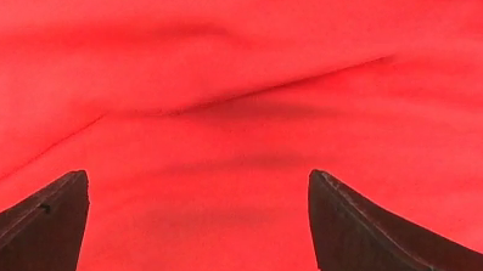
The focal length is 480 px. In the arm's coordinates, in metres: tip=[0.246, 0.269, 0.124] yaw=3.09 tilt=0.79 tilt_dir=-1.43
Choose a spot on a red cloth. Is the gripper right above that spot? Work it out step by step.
Red cloth: pixel (198, 15)
Spot straight below the gripper: (237, 136)
Error right in the image ≈ -0.019 m
Error up in the image ≈ 0.063 m
Image right, in the arm's axes = (cos(yaw), sin(yaw)) = (cos(3.09), sin(3.09)) = (-0.999, 0.052)
Image up, in the arm's axes = (-sin(yaw), cos(yaw)) = (-0.052, -0.999)
Move = error right * image right + error up * image up = -0.019 * (-0.999, 0.052) + 0.063 * (-0.052, -0.999) = (0.016, -0.064) m
Goal = tip + move = (0.246, 0.269) + (0.016, -0.064) = (0.262, 0.205) m
Distance to move = sqrt(0.016^2 + (-0.064)^2) = 0.066 m
Lined up (within 0.02 m)? 0.066 >= 0.02, so no
